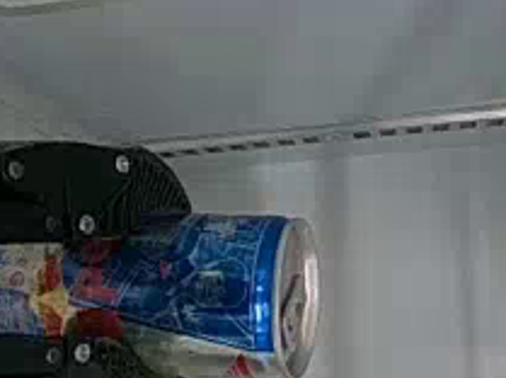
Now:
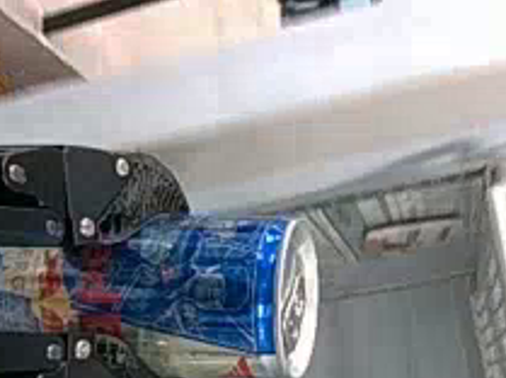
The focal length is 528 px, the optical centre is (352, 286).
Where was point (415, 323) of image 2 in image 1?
[481, 207]
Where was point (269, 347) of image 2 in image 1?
moved
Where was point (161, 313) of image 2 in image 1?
moved
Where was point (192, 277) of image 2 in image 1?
moved
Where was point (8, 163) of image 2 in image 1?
on the gripper
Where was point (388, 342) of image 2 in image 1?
[426, 238]
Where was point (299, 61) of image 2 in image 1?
out of view
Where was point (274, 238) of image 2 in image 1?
moved
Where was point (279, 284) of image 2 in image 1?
moved
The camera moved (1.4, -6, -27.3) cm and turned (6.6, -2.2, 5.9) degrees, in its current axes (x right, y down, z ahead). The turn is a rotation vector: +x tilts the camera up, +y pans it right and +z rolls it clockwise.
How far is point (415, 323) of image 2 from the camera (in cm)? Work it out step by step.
Same point in image 1: (481, 207)
Lens distortion: small
Without the rotation = (481, 207) rotated by (-6.6, 2.2, -5.9) degrees = (495, 254)
Disparity in x = 495 − 415 = 80 px
Pixels from centre = 495 − 352 = 143 px
Depth = (focal length × move right − pixels from centre × move ahead) ÷ disparity = (528 × 1.4 − 143 × (-27.3)) ÷ 80 = (739.2 − (-3903.9)) ÷ 80 = 4643.1 ÷ 80 = 58.0 cm
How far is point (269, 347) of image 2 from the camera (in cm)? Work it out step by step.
Same point in image 1: it moved, so can't triangulate
Depth by eye ≈ 14.0 cm
